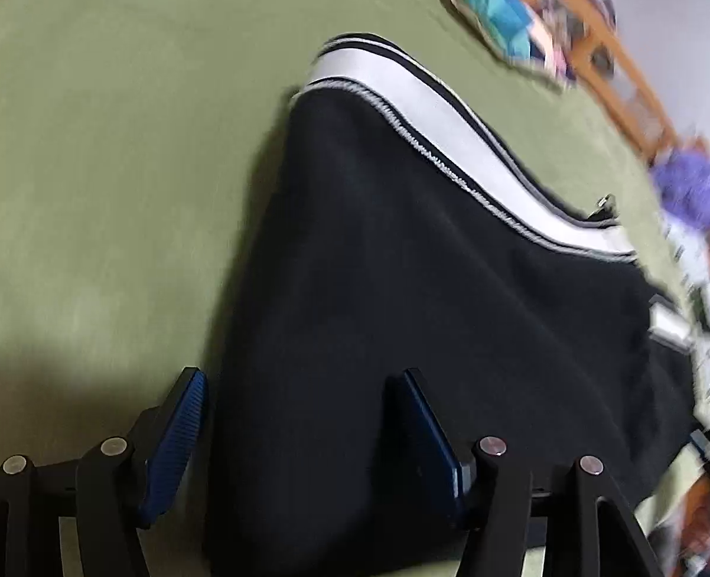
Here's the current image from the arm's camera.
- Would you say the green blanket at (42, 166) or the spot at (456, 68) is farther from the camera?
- The spot at (456, 68)
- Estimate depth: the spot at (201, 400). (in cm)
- 10.5 centimeters
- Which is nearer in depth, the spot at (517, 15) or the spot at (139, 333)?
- The spot at (139, 333)
